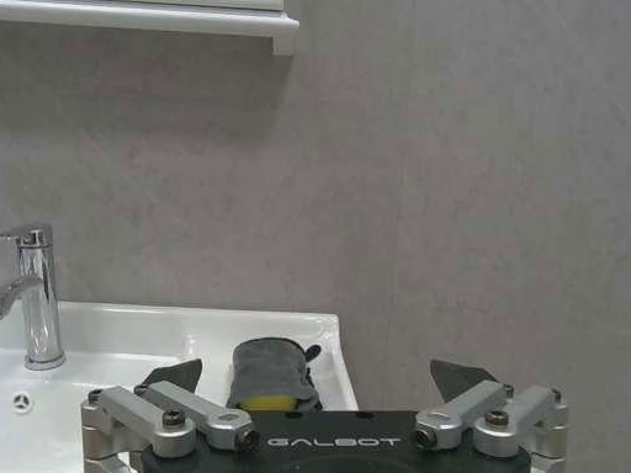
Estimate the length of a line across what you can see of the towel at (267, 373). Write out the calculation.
Actual span: about 9.4 cm
Endpoints: (231, 373), (310, 375)
Span in pixels = sqrt((310 - 231)^2 + (375 - 373)^2) = 79 px
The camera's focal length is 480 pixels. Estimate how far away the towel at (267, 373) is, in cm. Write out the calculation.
Distance = focal length * actual span / span in pixels = 480 * 9.4 / 79 = 57.1 cm
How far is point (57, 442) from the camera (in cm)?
60.2
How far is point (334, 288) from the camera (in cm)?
72.9
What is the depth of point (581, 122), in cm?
69.5
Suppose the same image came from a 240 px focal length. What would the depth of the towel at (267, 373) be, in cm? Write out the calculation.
Distance = focal length * actual span / span in pixels = 240 * 9.4 / 79 = 28.6 cm
